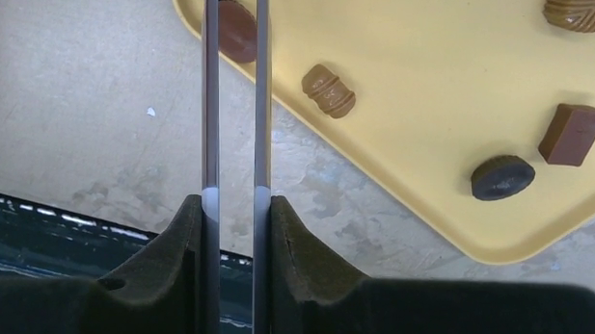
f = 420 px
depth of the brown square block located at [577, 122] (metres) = 0.240
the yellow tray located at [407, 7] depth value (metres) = 0.231
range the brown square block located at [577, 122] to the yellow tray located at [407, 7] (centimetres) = 12.1
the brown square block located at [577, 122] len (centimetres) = 3.7
